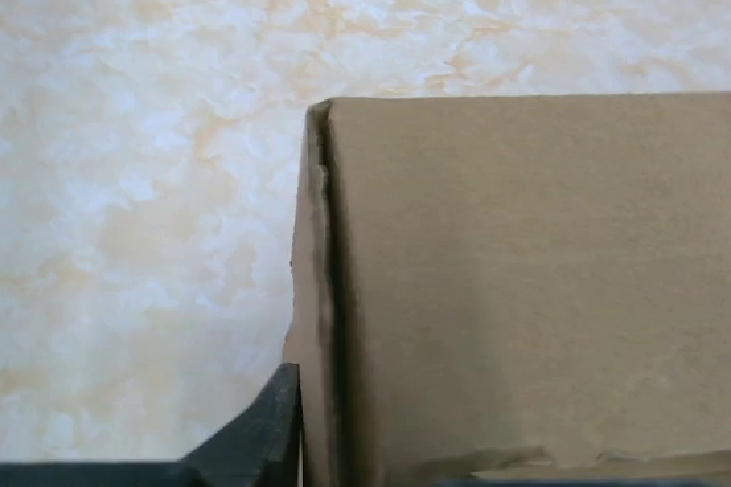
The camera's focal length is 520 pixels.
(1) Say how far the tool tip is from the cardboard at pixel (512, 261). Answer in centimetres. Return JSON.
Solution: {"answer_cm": 8.6}
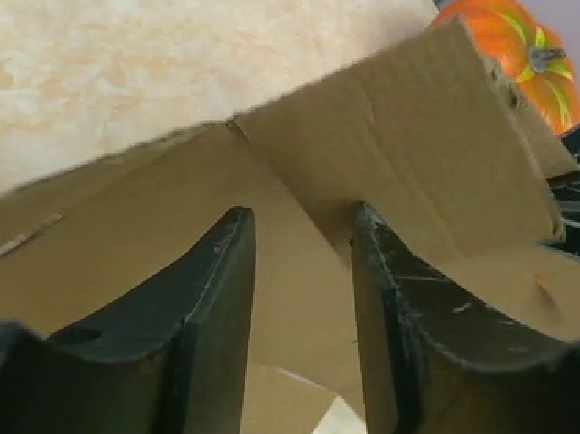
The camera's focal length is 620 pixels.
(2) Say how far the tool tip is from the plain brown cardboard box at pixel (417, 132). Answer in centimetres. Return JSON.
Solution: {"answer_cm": 3.5}
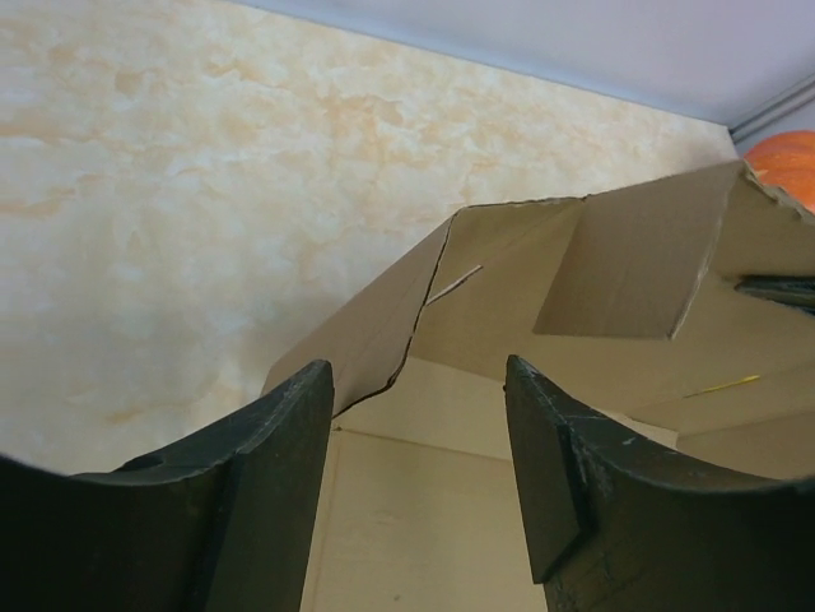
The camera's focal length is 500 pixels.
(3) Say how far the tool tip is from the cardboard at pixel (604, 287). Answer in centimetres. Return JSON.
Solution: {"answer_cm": 6.9}
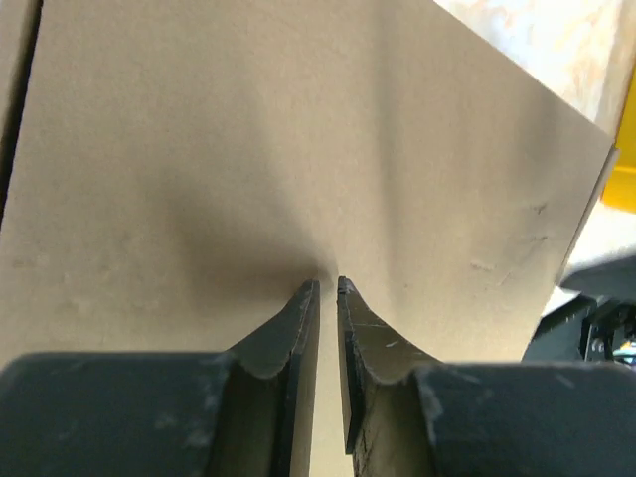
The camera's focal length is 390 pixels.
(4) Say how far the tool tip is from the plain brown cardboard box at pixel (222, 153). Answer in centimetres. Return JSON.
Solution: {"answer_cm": 6.4}
